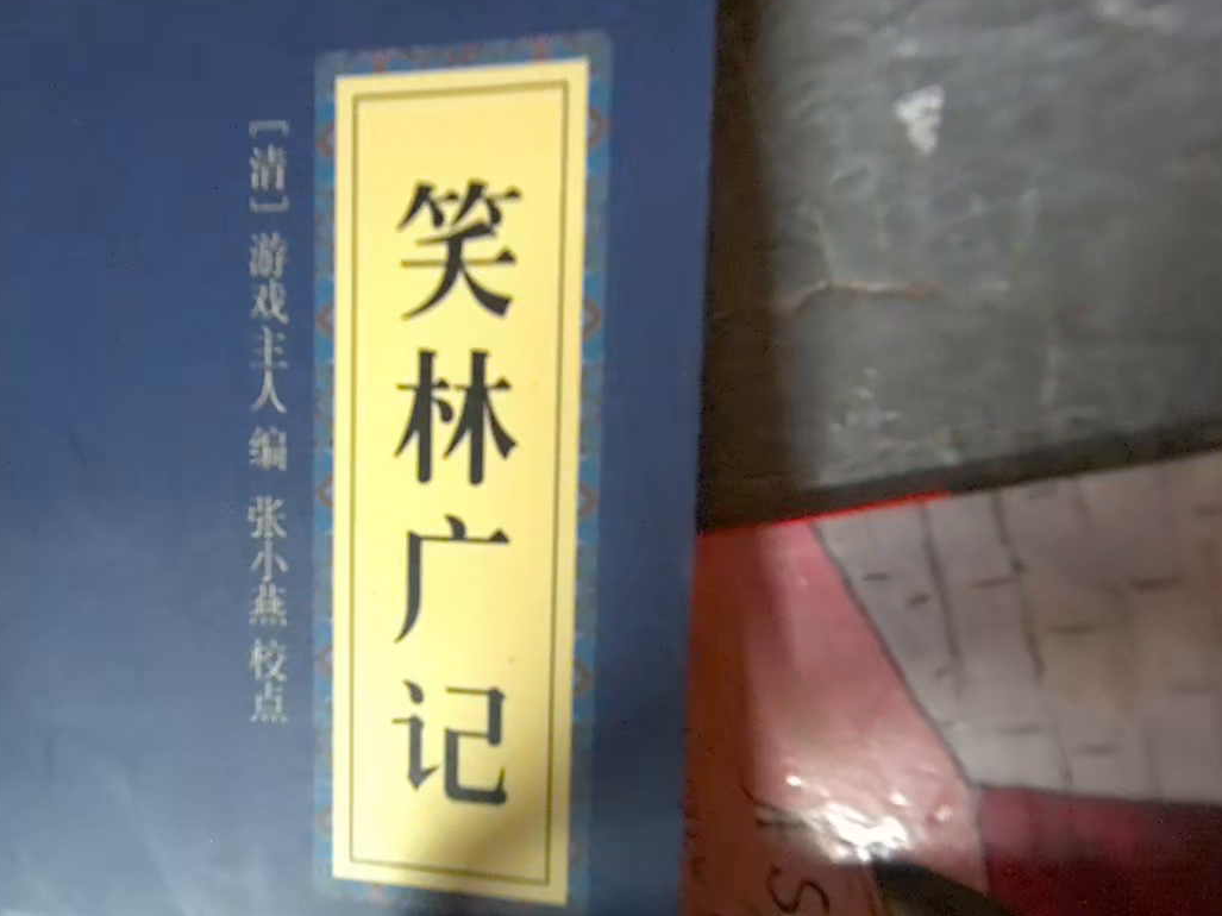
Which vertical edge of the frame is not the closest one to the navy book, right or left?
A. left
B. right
B. right
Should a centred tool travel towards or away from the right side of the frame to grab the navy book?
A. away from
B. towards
A. away from
